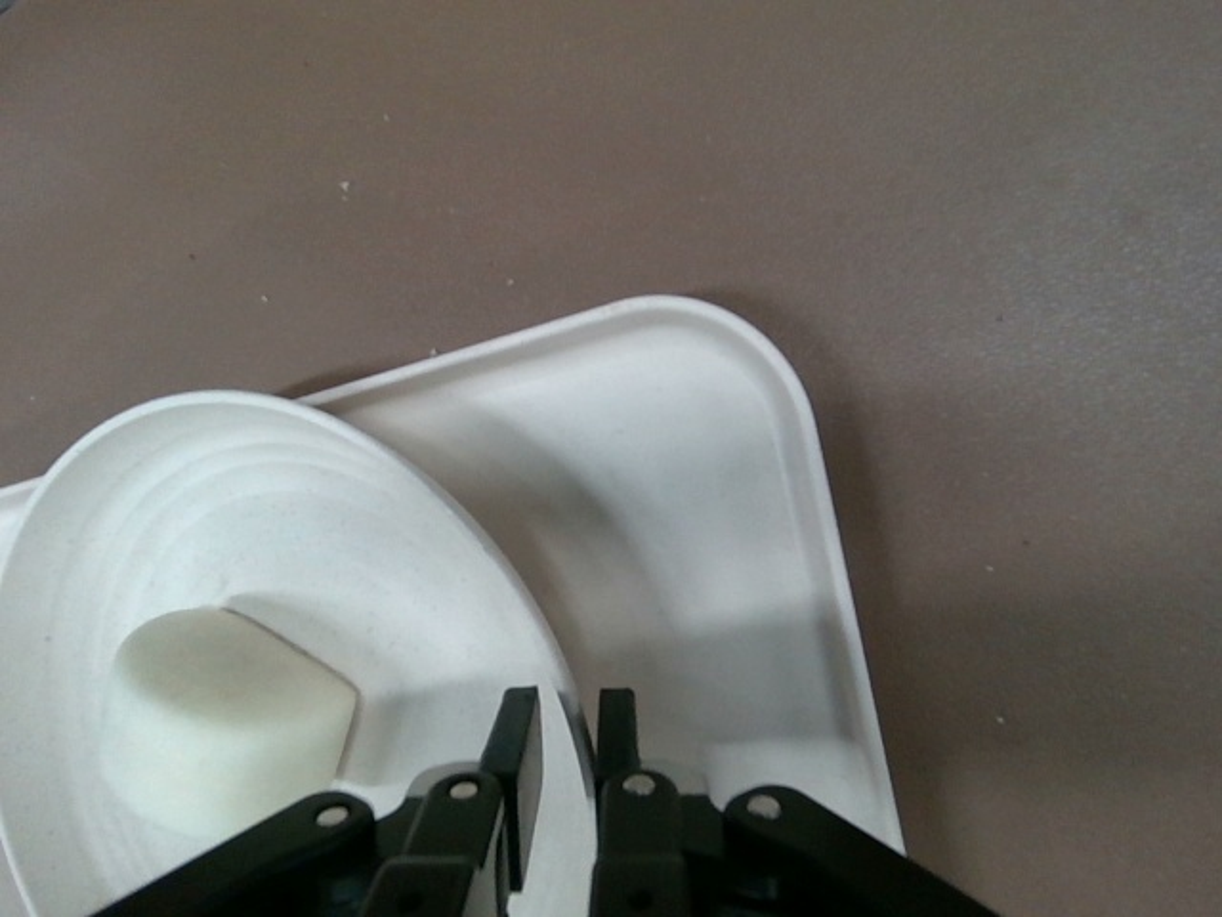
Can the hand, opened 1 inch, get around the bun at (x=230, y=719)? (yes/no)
no
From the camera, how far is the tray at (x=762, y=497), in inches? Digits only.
6.3
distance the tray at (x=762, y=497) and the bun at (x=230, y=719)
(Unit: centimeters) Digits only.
13.6
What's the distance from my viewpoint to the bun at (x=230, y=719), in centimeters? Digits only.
17.5
